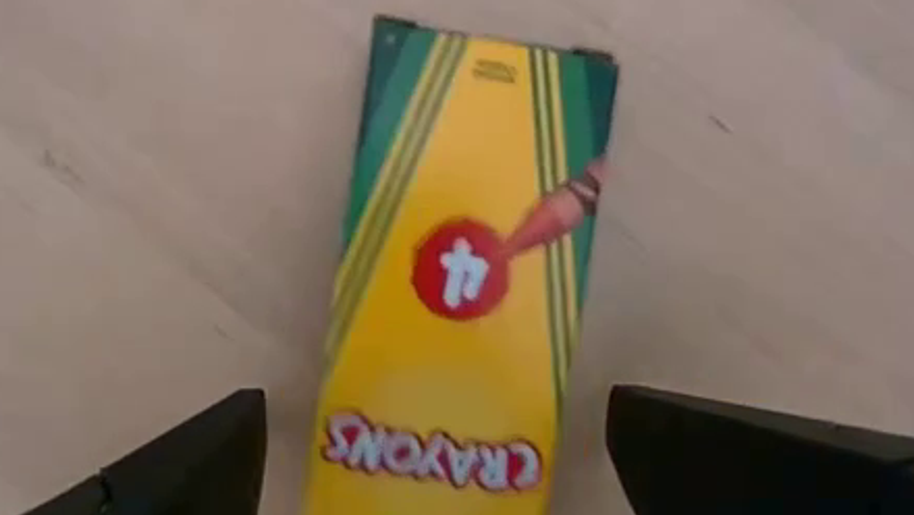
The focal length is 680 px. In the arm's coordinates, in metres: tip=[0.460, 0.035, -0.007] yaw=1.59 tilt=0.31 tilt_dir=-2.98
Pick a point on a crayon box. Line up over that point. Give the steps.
Crayon box: at (460, 339)
Going straight down, the gripper lands at: (447, 420)
Error right in the image ≈ 0.001 m
Error up in the image ≈ 0.014 m
Image right, in the arm's axes = (cos(yaw), sin(yaw)) = (cos(1.59), sin(1.59)) = (-0.019, 1.000)
Image up, in the arm's axes = (-sin(yaw), cos(yaw)) = (-1.000, -0.019)
Move = error right × image right + error up × image up = 0.001 × (-0.019, 1.000) + 0.014 × (-1.000, -0.019) = (-0.014, 0.001) m
Target = tip + move = (0.460, 0.035) + (-0.014, 0.001) = (0.446, 0.036) m
Distance to move = √((-0.014)² + 0.001²) = 0.014 m
Already lined up (within 0.02 m)? 0.014 < 0.02, so yes
